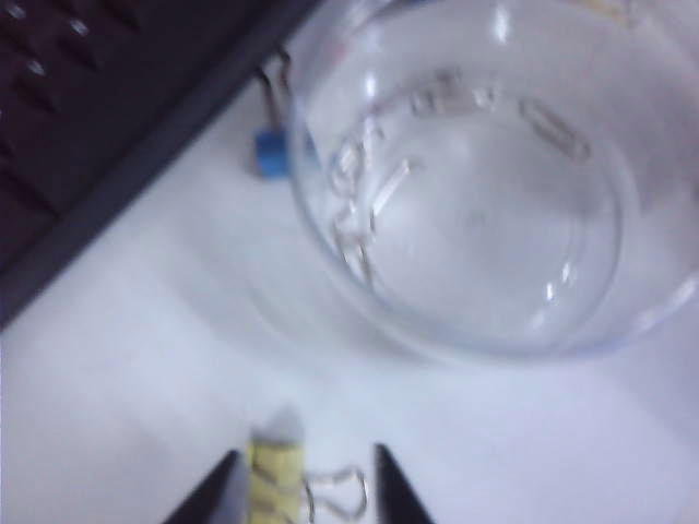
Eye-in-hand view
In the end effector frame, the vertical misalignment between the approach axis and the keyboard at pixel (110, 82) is 5.2 cm up.
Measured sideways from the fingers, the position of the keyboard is 7.2 cm left.
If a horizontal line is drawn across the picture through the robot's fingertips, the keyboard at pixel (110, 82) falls above it.
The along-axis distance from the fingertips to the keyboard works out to 10.3 cm.
